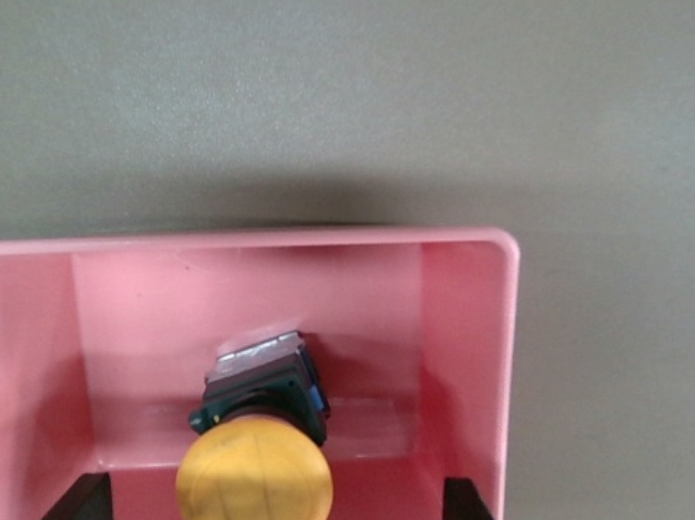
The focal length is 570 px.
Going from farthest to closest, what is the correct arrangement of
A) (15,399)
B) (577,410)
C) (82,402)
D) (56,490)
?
(577,410), (82,402), (56,490), (15,399)

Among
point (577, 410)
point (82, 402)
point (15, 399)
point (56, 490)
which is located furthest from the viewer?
point (577, 410)

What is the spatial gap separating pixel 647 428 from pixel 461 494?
0.448 feet

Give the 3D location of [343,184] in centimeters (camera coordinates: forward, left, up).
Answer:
(20.2, 0.2, 2.7)

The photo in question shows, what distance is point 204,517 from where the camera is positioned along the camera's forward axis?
13.2 centimetres

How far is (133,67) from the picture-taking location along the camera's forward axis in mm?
188

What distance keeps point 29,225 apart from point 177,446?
98 mm

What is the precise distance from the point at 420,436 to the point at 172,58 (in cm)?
16.4

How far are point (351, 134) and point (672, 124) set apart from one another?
4.59 inches

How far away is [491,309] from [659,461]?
0.143m

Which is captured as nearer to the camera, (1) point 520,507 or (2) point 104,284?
(2) point 104,284

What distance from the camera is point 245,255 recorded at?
20.1 cm

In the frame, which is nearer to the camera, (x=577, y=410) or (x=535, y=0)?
(x=535, y=0)

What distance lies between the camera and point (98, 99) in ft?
0.620

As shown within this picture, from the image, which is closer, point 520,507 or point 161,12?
point 161,12

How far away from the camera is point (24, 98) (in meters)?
0.186

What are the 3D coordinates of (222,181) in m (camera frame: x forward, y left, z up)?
(0.198, 0.044, 0.028)

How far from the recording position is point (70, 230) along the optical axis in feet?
0.641

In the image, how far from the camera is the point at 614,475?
0.234 metres

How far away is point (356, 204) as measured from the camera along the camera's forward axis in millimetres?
204

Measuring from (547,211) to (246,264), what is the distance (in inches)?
4.38

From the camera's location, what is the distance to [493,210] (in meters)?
0.209

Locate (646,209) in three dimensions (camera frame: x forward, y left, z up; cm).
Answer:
(21.5, -11.1, 1.9)
